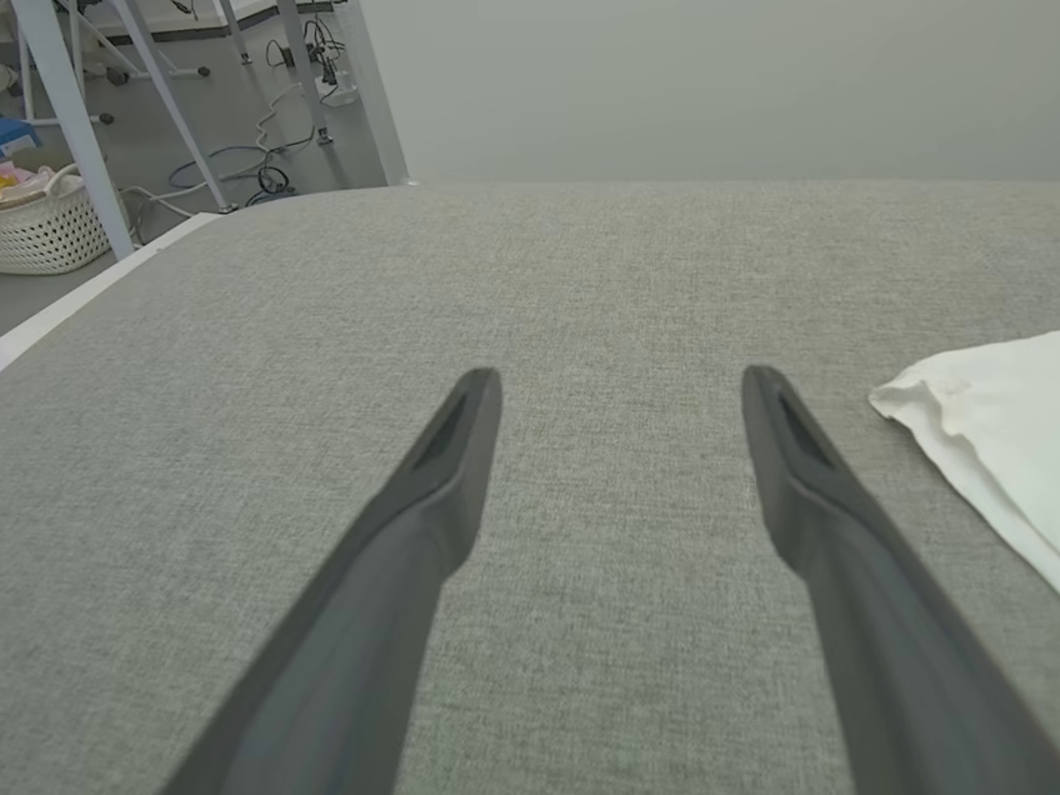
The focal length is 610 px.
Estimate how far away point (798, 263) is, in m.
0.266
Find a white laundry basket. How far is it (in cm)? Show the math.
Location: (38, 234)
Edges: (11, 203), (42, 274)
Size in pixels = sqrt((42 - 11)^2 + (274 - 203)^2) = 77 px
Actual size ≈ 13.1 cm
Depth = focal length * actual size / size in pixels = 610 * 13.1 / 77 = 103.8 cm
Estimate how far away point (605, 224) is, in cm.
31.5
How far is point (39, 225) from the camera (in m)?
1.014
